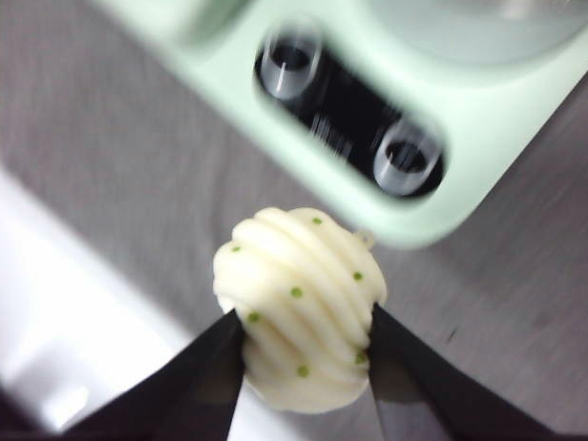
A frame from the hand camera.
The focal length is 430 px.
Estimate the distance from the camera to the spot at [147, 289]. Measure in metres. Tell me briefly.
That's 0.334 metres.
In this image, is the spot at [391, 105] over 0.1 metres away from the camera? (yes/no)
yes
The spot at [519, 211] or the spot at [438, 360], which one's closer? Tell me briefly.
It's the spot at [438, 360].
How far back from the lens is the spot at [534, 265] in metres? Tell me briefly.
The camera is 0.301 metres from the spot at [534, 265].
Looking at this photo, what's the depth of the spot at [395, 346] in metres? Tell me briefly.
Roughly 0.094 metres from the viewpoint.
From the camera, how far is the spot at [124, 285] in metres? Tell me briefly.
The camera is 0.336 metres from the spot at [124, 285].
